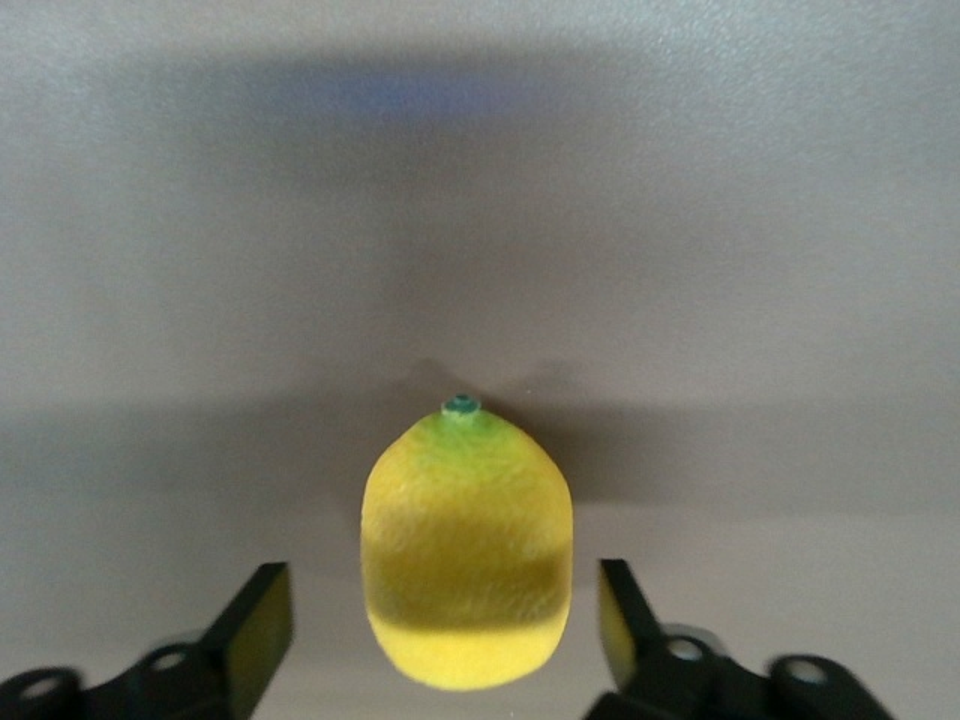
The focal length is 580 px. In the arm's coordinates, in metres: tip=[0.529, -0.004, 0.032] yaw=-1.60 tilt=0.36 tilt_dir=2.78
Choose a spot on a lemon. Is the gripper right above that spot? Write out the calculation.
Lemon: pixel (468, 510)
Where the gripper would land: (445, 573)
Error right in the image ≈ 0.009 m
Error up in the image ≈ 0.034 m
Image right, in the arm's axes = (cos(yaw), sin(yaw)) = (cos(-1.60), sin(-1.60)) = (-0.029, -1.000)
Image up, in the arm's axes = (-sin(yaw), cos(yaw)) = (1.000, -0.029)
Move = error right × image right + error up × image up = 0.009 × (-0.029, -1.000) + 0.034 × (1.000, -0.029) = (0.034, -0.010) m
Goal = tip + move = (0.529, -0.004) + (0.034, -0.010) = (0.563, -0.014) m
Distance to move = √(0.034² + (-0.010)²) = 0.035 m
Lined up (within 0.02 m)? 0.035 ≥ 0.02, so no
